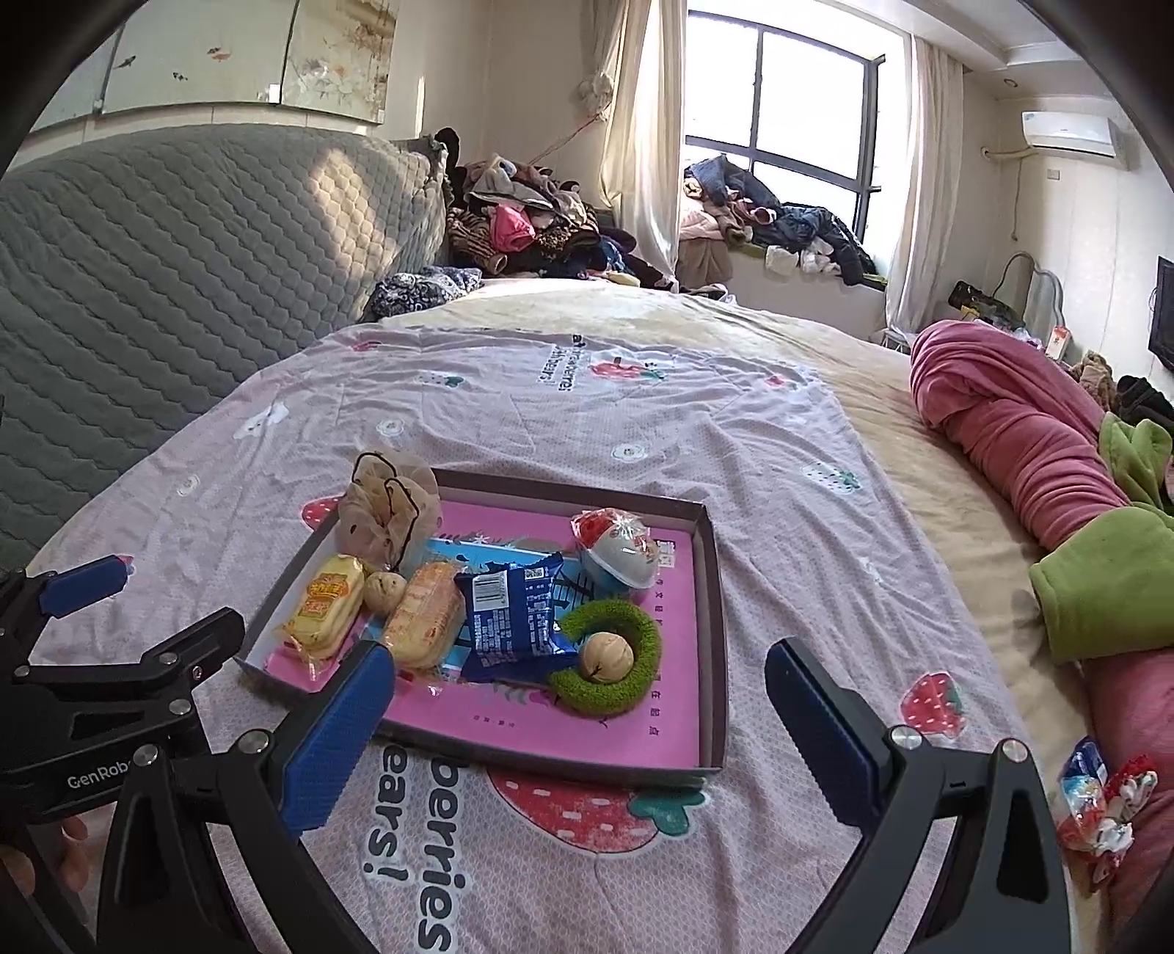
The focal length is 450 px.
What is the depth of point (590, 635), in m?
0.289
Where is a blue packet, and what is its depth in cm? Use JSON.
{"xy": [519, 643], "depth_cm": 25.0}
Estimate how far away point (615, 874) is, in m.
0.171
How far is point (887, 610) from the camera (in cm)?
31.1
